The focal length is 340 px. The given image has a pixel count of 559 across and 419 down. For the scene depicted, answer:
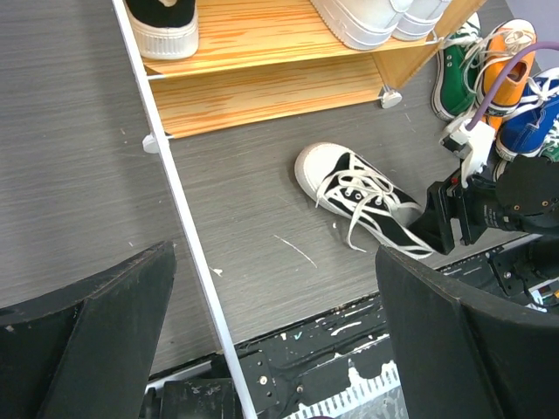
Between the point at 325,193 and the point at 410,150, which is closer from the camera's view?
the point at 325,193

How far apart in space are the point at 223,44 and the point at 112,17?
269 millimetres

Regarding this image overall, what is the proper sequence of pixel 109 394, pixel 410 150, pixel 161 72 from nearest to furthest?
pixel 109 394 < pixel 161 72 < pixel 410 150

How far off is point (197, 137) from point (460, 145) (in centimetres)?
35.7

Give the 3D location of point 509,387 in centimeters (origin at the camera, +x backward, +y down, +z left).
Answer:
(-6.7, 3.5, -4.5)

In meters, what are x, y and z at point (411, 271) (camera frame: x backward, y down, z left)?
(-0.111, 0.020, -0.043)

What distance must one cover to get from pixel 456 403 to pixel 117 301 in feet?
0.305

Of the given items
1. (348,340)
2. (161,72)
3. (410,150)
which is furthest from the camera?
(410,150)

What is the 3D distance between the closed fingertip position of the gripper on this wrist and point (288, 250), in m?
0.358

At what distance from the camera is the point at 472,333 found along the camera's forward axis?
7.7 cm

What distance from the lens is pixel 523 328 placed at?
6.1 cm

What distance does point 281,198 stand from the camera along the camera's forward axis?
1.715 ft

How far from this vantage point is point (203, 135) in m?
0.519

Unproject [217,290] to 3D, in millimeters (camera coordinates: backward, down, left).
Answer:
(-468, 109, 85)

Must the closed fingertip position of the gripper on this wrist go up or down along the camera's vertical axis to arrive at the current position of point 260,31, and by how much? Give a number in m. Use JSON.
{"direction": "up", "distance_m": 0.232}

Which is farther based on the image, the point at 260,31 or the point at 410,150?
the point at 410,150

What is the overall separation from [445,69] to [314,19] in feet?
1.082

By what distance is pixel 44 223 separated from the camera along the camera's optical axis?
439 millimetres

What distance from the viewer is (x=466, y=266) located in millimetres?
567

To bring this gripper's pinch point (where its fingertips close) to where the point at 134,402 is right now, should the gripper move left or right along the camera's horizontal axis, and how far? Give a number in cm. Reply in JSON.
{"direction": "left", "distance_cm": 4.4}

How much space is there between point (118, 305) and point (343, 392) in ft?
1.494

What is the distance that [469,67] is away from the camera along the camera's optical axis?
0.598 metres

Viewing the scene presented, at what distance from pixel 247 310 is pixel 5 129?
409 millimetres

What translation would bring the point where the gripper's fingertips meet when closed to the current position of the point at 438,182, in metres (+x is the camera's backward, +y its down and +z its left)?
(-0.272, -0.052, -0.199)

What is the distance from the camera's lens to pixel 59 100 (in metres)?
0.483

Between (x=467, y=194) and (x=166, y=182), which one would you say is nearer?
(x=467, y=194)

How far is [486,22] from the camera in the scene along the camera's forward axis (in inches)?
29.26
